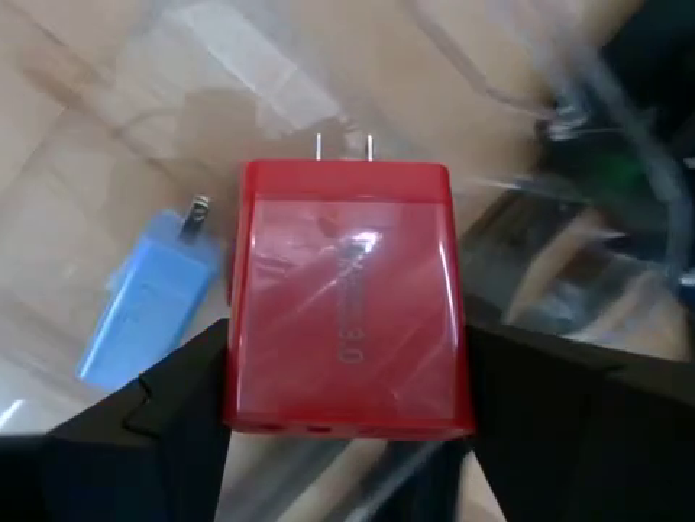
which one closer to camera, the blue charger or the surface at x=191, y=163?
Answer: the blue charger
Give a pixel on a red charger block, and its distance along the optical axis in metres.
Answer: x=345, y=319, 0.09 m
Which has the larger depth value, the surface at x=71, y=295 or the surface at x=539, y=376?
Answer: the surface at x=71, y=295
